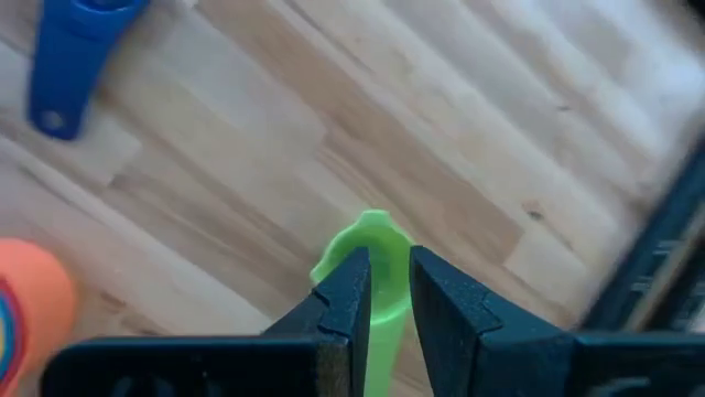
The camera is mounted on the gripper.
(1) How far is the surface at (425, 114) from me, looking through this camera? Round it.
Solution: Estimated at 0.27 meters.
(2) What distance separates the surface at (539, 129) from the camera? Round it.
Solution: I'd say 0.29 meters.
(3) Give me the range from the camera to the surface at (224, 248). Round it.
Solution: Roughly 0.24 meters.
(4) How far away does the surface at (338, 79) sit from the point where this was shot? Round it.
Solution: The surface at (338, 79) sits about 0.25 meters away.
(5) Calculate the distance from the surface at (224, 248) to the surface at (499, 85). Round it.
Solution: Just about 0.24 meters.
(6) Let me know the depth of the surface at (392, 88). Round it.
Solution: Looks like 0.26 meters.
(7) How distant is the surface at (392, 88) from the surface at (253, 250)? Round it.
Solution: It's about 0.15 meters.
